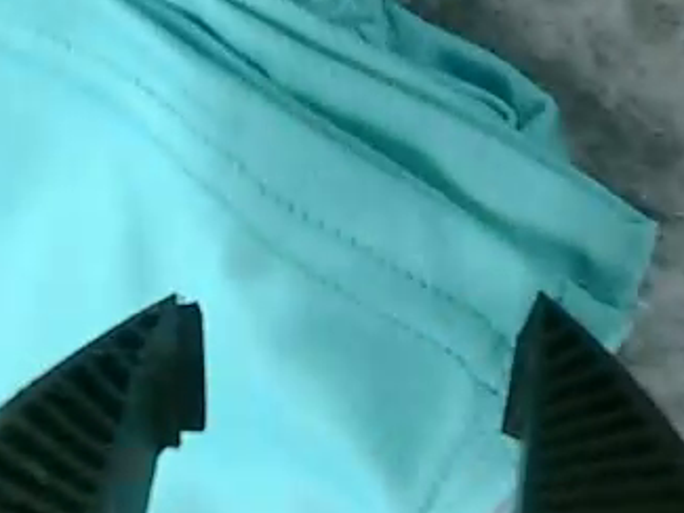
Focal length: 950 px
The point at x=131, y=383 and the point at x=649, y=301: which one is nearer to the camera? The point at x=131, y=383
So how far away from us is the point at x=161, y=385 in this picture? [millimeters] 118mm
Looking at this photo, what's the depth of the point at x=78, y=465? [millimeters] 98mm
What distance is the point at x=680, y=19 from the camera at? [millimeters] 141mm
